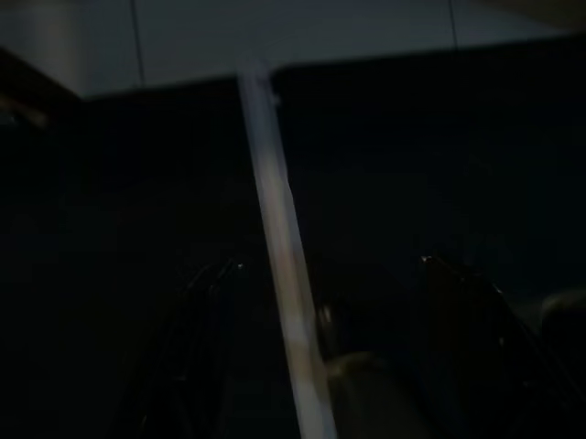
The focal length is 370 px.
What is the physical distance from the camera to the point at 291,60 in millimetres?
644

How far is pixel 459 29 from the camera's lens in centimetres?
68.4

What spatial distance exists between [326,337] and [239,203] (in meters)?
0.274

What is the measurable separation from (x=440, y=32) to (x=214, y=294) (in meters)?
0.748

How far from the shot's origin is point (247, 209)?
0.626m

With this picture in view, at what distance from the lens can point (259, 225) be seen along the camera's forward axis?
2.069 ft

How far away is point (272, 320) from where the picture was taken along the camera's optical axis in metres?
0.628

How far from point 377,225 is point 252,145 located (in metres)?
0.256

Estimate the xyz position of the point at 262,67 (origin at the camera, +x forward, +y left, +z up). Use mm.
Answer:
(641, 60, 262)

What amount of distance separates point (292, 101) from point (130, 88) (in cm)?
28.3

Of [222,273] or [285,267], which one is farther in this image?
[285,267]

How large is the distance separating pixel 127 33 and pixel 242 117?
254mm

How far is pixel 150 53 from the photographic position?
64.2cm

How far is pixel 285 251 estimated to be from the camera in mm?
642

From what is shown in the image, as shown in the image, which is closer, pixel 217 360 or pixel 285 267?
pixel 217 360

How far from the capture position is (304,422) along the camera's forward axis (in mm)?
637

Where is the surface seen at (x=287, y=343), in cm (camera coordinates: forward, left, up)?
(63.1, 1.7, -21.8)

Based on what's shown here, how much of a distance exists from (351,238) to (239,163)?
0.758ft

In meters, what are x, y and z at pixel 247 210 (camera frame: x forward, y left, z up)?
(0.626, 0.083, 0.011)

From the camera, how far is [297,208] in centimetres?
63.5
